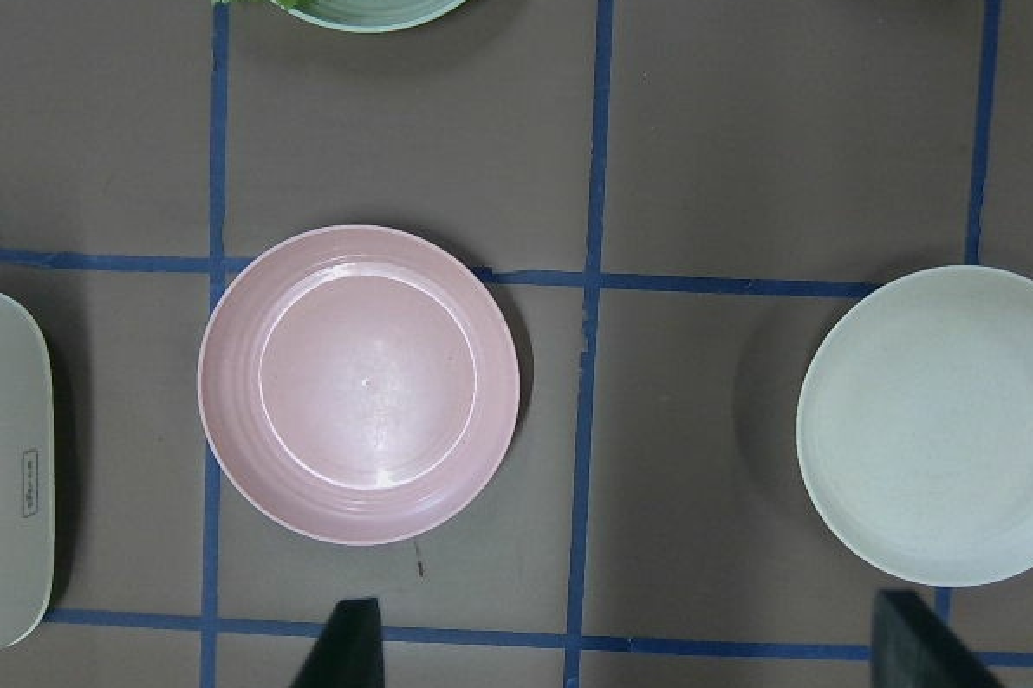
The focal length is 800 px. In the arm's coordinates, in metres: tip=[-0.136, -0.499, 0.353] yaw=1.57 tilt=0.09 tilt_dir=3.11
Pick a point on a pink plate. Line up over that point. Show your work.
Pink plate: at (359, 383)
Going straight down, the gripper lands at: (582, 401)
Offset right in the image ≈ -0.145 m
Offset up in the image ≈ 0.015 m
Image right, in the arm's axes = (cos(yaw), sin(yaw)) = (cos(1.57), sin(1.57)) = (0.001, 1.000)
Image up, in the arm's axes = (-sin(yaw), cos(yaw)) = (-1.000, 0.001)
Move = offset right · image right + offset up · image up = -0.145 · (0.001, 1.000) + 0.015 · (-1.000, 0.001) = (-0.015, -0.145) m
New position = tip + move = (-0.136, -0.499) + (-0.015, -0.145) = (-0.151, -0.644) m
Length of the move = √((-0.015)² + (-0.145)²) = 0.146 m
Lined up to begin with (within 0.02 m)? 0.146 ≥ 0.02, so no
